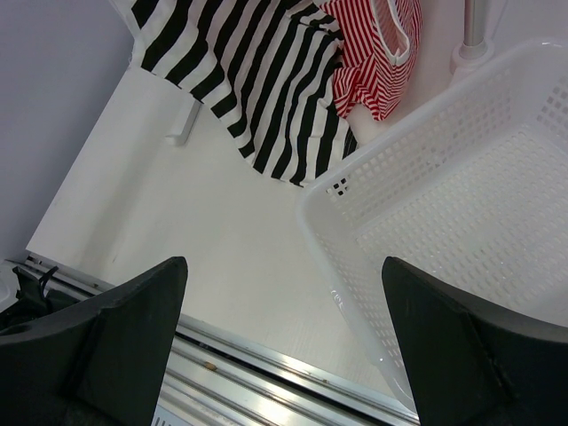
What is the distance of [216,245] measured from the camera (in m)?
0.559

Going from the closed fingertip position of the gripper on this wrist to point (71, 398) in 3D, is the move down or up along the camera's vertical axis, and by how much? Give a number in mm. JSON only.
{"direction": "down", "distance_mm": 18}

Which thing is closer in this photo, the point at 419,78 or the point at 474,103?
the point at 474,103

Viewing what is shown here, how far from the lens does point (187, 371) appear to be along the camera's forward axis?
1.617ft

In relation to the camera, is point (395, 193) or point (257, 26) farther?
point (257, 26)

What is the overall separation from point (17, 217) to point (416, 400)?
93.3 centimetres

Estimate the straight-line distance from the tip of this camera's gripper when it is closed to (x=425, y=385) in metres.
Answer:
0.070

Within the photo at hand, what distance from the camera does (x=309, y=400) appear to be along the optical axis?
415mm

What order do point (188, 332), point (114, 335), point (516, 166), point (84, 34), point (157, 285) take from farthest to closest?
1. point (84, 34)
2. point (188, 332)
3. point (516, 166)
4. point (157, 285)
5. point (114, 335)

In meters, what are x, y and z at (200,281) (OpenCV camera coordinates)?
(-0.137, 0.102, 0.543)

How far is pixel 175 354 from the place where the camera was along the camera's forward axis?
511 millimetres

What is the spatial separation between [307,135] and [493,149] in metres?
0.259

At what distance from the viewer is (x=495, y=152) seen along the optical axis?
1.444ft

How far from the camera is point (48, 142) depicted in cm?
80.3

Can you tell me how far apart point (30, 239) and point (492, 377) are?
3.206ft

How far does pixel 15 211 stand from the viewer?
0.770 m

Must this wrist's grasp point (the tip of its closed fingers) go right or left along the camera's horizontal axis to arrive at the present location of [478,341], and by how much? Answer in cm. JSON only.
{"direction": "right", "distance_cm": 4.3}

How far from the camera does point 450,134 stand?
0.418 meters

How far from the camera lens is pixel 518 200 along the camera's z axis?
409 mm

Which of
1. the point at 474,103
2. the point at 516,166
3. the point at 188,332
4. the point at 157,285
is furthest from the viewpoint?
the point at 188,332

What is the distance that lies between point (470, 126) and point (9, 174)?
89.2 cm

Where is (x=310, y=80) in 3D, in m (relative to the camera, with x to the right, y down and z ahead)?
(0.037, -0.222, 0.563)

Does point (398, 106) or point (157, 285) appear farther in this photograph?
point (398, 106)

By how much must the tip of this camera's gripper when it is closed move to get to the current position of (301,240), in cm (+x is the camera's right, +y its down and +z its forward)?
(2.2, 1.5, 35.4)

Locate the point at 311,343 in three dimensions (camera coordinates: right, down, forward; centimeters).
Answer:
(3.0, 16.2, 44.2)

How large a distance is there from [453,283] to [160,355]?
37.1 cm

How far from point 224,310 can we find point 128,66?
78.0 cm
